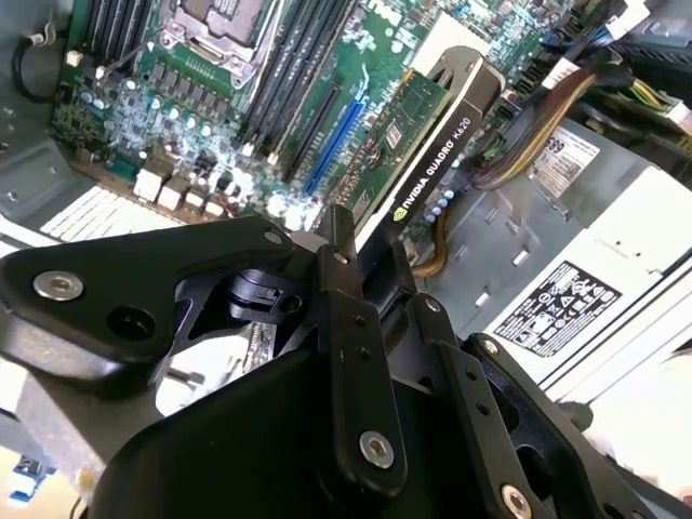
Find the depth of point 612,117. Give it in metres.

0.286

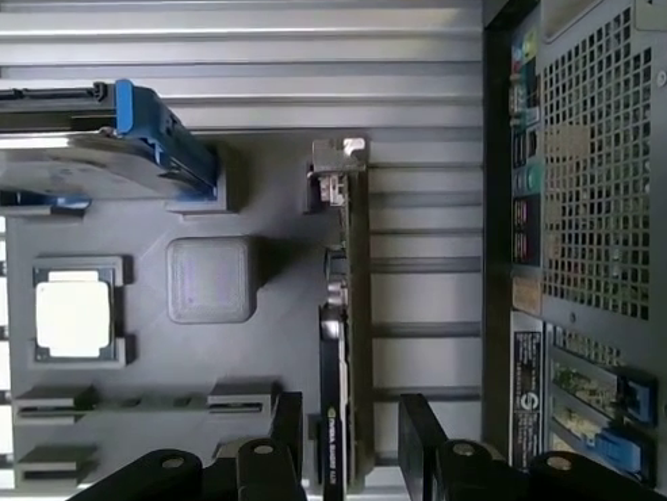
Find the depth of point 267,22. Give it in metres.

0.318

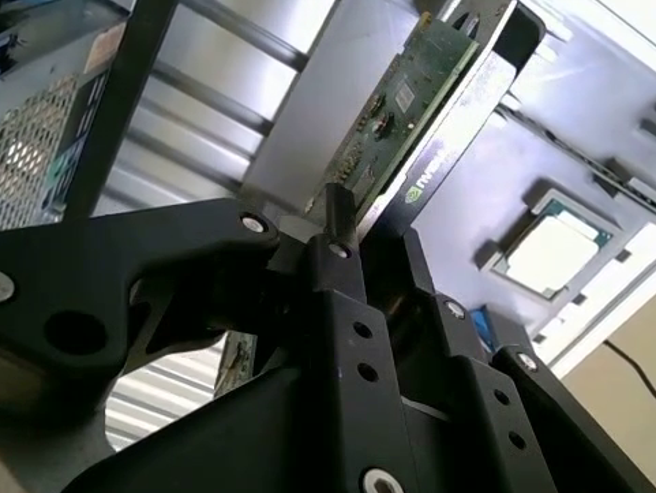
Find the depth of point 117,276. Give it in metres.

0.078

